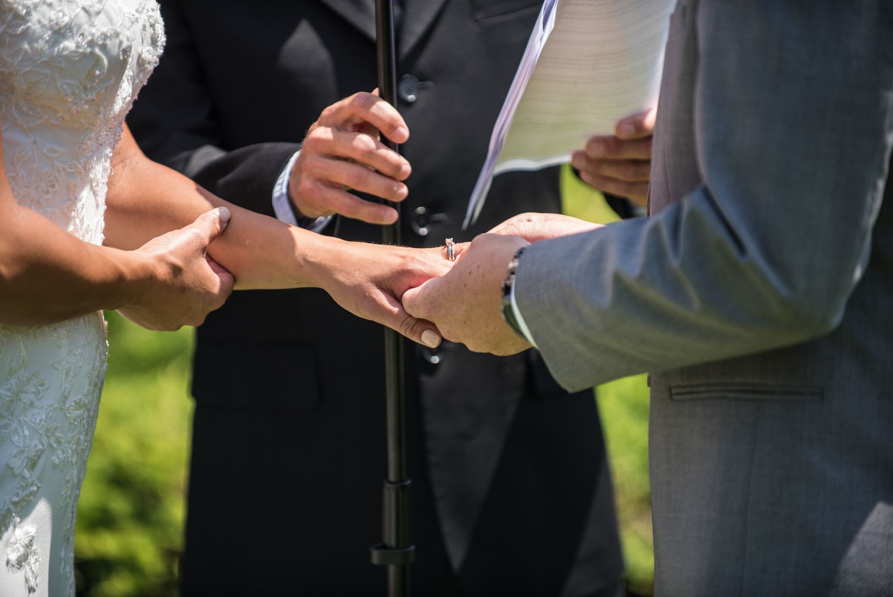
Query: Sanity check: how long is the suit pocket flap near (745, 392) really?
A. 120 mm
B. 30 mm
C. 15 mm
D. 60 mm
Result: A.
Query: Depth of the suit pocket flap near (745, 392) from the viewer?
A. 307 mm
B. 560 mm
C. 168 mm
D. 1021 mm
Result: D.
